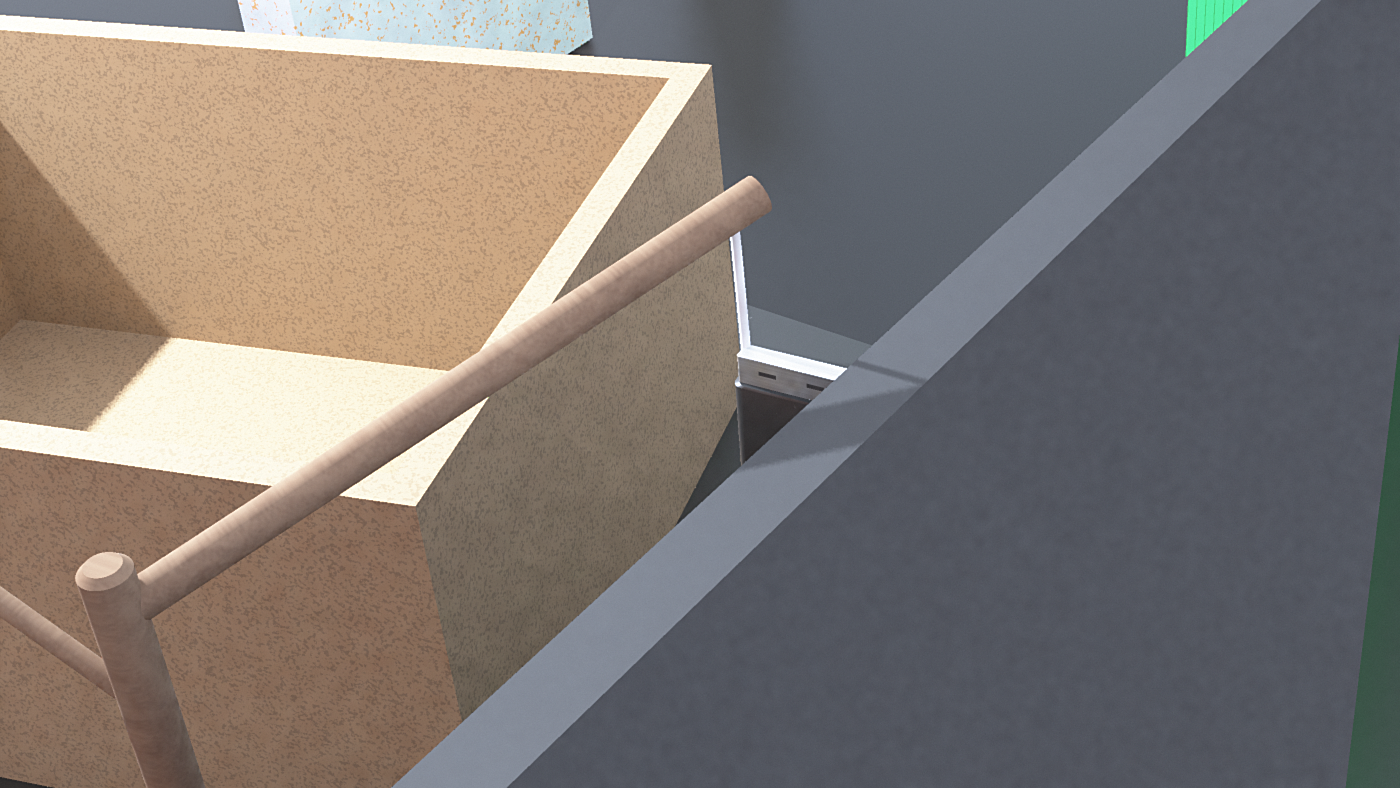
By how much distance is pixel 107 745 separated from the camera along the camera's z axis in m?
0.798

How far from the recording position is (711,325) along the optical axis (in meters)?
0.937

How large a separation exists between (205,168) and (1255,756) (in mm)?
538

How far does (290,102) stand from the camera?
96.1cm

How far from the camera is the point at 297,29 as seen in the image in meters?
2.438

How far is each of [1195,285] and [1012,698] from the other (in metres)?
0.138

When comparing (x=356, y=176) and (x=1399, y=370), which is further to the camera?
(x=1399, y=370)

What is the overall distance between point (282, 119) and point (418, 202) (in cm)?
7.2

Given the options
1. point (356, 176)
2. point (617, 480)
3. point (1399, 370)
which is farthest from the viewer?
point (1399, 370)

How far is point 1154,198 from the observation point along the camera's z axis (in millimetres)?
605

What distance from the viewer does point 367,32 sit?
2.531 metres

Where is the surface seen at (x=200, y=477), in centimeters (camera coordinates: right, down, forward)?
(-16.2, 2.7, 69.4)

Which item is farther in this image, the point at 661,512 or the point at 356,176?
the point at 356,176

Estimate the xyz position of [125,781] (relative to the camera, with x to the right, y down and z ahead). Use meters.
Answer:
(-0.217, 0.146, 0.807)

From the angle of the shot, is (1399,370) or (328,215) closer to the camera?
(328,215)

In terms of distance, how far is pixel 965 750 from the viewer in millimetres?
610

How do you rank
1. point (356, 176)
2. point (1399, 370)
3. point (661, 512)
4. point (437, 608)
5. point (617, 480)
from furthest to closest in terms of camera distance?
point (1399, 370), point (356, 176), point (661, 512), point (617, 480), point (437, 608)

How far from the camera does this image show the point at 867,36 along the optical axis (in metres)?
2.818

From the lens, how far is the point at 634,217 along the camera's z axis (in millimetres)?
828

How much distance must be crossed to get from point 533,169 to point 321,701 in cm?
29.1

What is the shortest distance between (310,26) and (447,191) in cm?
156.3

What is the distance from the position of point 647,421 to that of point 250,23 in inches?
68.63

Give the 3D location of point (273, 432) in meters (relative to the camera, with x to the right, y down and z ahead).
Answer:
(-0.199, 0.018, 0.999)
